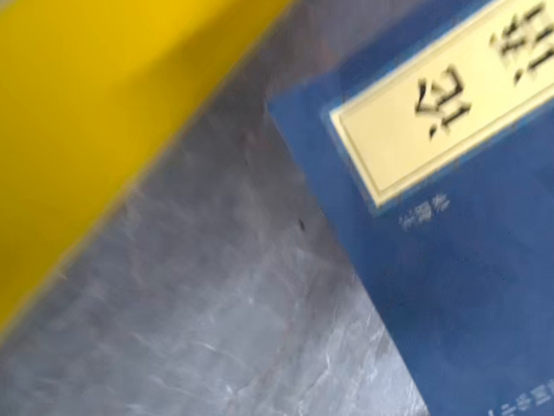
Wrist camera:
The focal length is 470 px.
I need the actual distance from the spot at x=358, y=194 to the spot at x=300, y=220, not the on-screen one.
8 cm
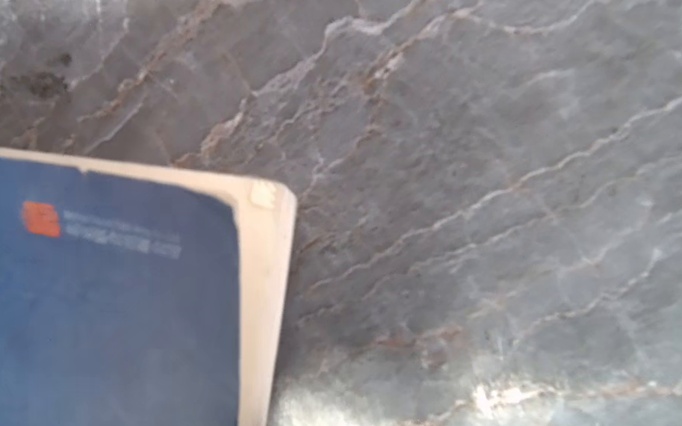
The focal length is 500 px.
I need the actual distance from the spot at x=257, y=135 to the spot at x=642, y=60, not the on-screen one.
8 cm
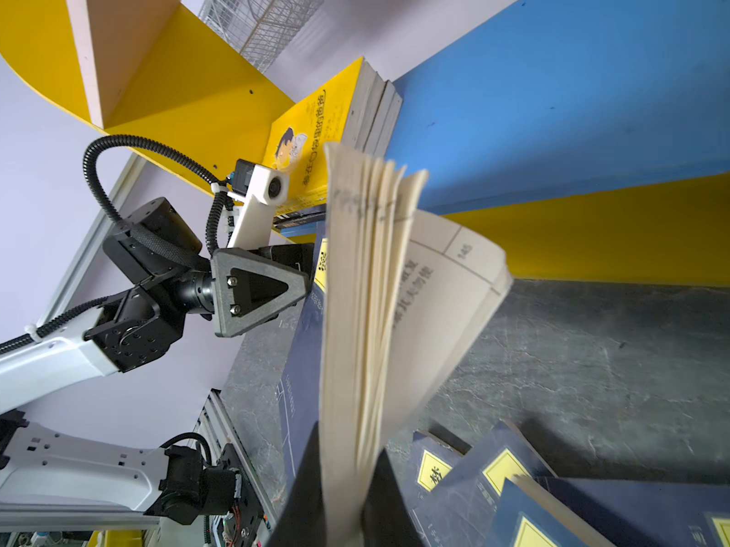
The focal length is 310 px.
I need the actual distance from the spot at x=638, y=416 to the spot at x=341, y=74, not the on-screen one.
40 cm
